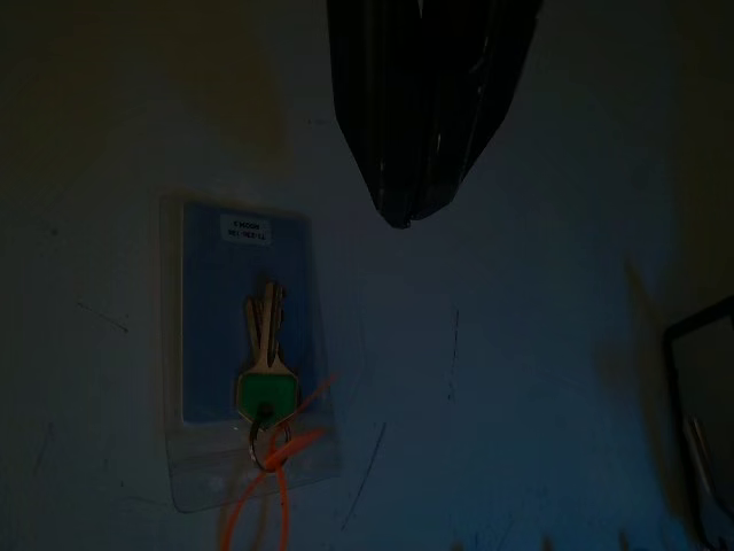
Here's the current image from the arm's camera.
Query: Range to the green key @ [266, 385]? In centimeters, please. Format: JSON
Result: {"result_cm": 16.4}
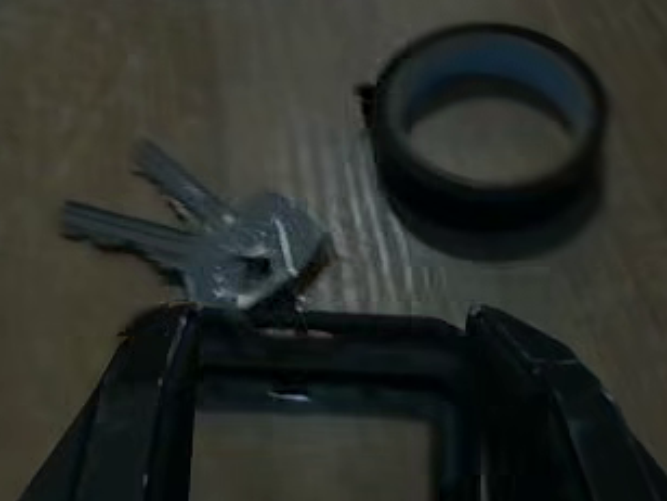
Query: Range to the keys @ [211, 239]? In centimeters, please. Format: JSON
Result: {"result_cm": 17.3}
